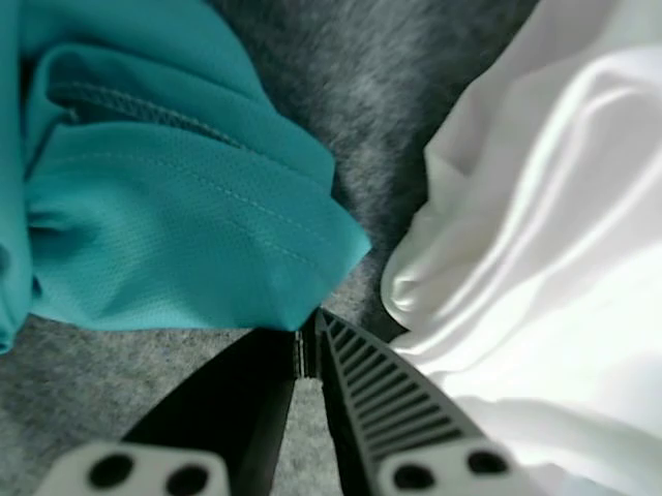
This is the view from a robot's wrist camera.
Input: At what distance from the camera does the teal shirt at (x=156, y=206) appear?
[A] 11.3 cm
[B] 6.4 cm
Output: [A]
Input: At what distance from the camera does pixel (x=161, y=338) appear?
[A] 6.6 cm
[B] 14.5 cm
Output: [B]
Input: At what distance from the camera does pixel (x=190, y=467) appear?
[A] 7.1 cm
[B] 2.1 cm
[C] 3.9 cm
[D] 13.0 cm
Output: [A]
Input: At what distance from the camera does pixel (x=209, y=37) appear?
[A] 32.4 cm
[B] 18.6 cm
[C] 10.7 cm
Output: [C]
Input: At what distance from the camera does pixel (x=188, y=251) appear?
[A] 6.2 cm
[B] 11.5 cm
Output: [B]
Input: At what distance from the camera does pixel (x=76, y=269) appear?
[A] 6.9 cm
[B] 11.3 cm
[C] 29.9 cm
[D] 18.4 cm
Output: [B]
